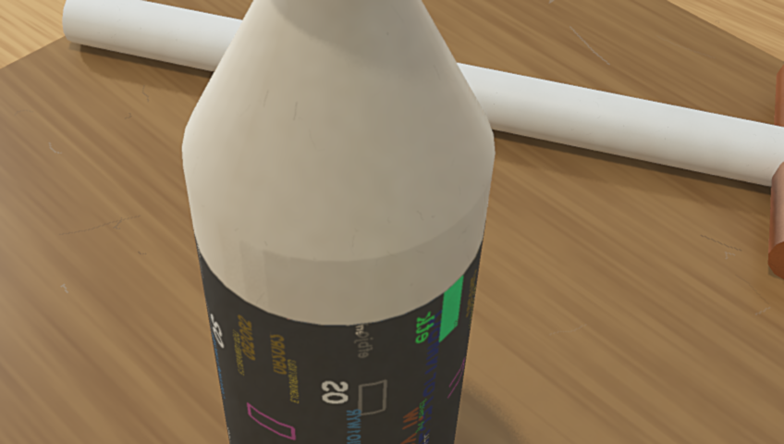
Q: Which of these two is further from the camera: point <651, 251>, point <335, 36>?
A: point <651, 251>
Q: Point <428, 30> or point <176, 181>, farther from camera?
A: point <176, 181>
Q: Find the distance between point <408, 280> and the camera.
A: 22.3 cm
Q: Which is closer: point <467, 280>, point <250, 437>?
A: point <467, 280>
